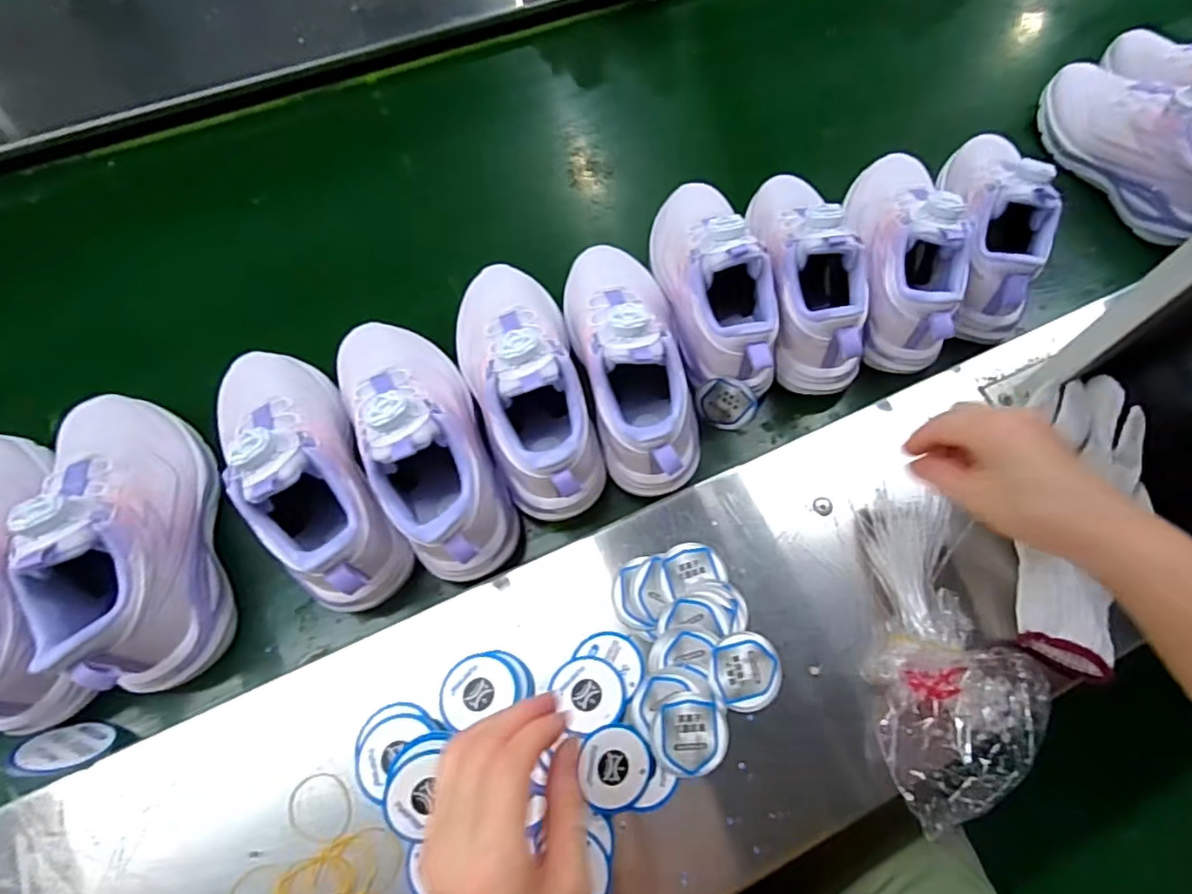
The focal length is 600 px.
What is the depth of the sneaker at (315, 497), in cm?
41.6
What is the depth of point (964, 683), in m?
0.380
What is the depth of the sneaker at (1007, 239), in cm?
52.0
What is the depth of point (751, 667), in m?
0.399
